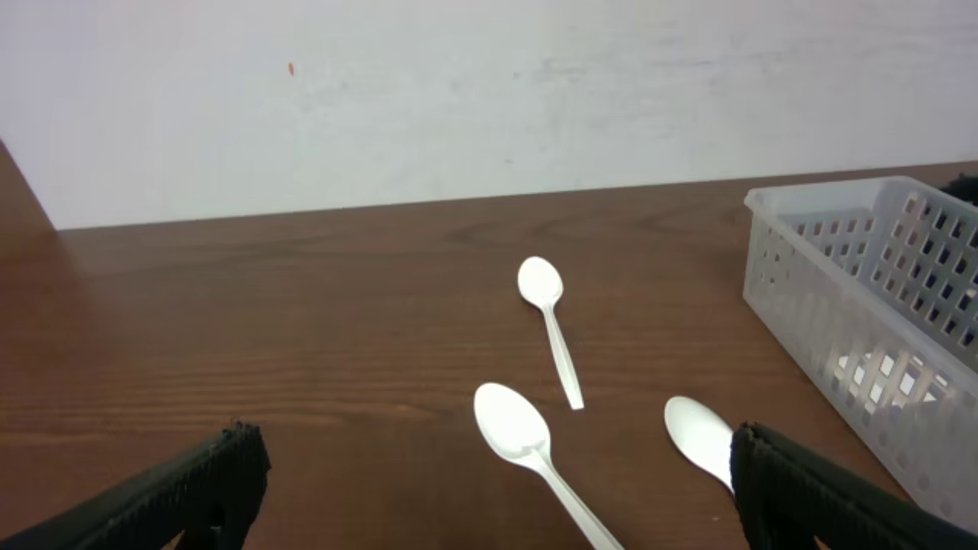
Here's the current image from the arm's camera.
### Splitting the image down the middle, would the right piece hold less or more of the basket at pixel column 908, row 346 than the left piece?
more

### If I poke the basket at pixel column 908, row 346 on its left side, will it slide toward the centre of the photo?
no

